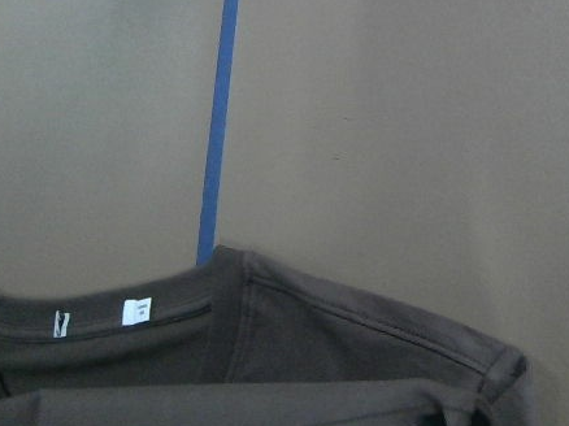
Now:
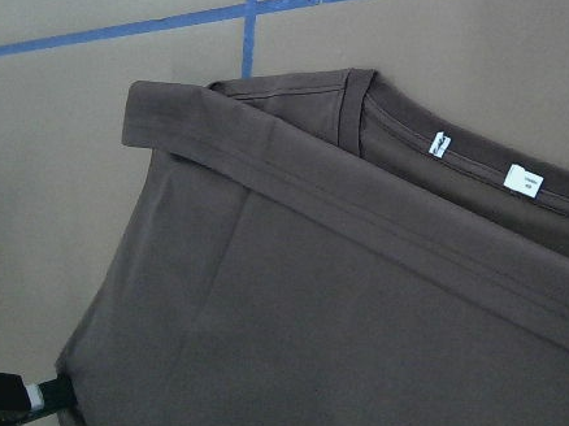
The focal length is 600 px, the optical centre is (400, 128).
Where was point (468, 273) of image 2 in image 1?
out of view
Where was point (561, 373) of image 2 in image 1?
out of view
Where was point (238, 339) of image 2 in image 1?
out of view
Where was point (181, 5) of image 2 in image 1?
out of view
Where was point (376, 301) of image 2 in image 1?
out of view
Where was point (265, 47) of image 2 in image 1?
out of view
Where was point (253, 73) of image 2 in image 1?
out of view
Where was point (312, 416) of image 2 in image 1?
out of view
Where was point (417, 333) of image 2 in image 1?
out of view
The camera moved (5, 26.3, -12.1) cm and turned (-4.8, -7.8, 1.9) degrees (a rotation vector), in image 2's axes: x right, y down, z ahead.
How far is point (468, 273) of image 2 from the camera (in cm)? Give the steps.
Match in image 1: out of view, so can't triangulate
Depth ~ 33.5 cm
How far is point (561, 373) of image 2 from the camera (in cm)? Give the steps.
Match in image 1: out of view, so can't triangulate
Depth ~ 30.5 cm
